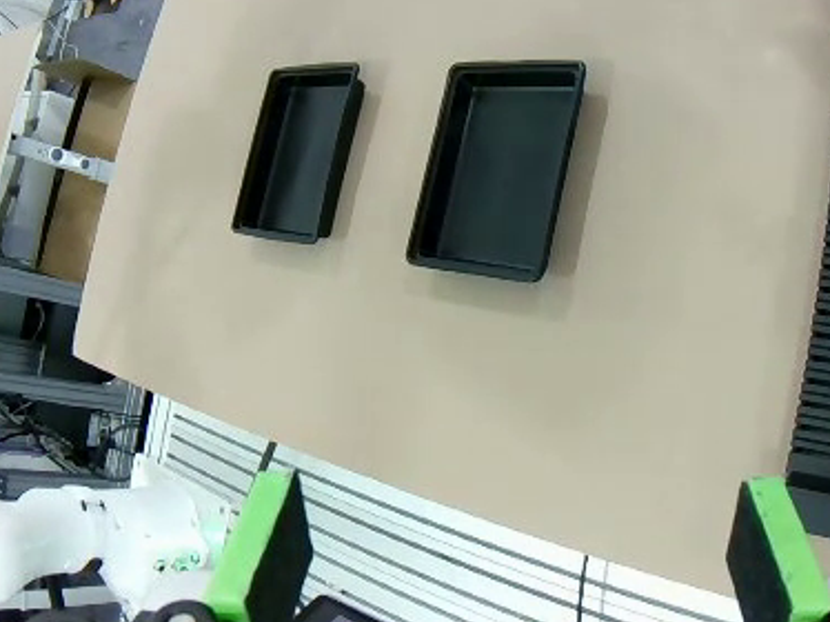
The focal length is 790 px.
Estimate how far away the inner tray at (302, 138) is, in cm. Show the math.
Real size ≈ 18.8 cm
Edges: (279, 237), (320, 67)
Size in the image = √((320 − 279)² + (237 − 67)²) = 175 px
Distance from the camera = focal length × real size ÷ size in the image = 790 × 18.8 ÷ 175 = 84.9 cm
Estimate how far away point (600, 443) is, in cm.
60.4
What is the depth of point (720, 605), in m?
0.652
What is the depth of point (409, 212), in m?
0.744
